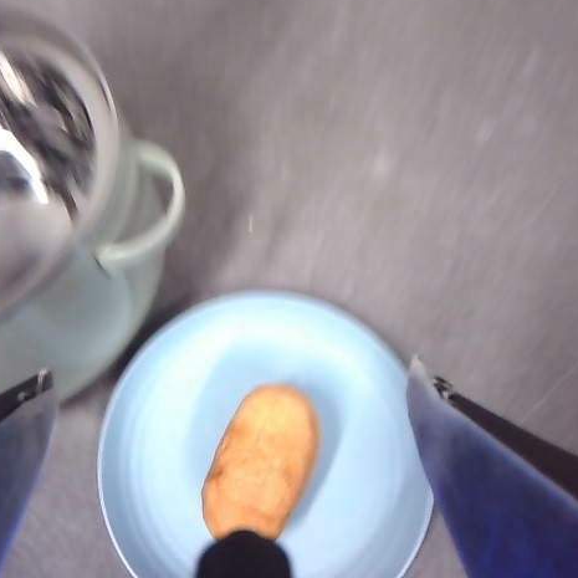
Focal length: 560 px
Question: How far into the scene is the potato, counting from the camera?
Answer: approximately 29.9 centimetres

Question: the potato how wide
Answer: approximately 5.2 centimetres

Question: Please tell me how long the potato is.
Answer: approximately 8.1 centimetres

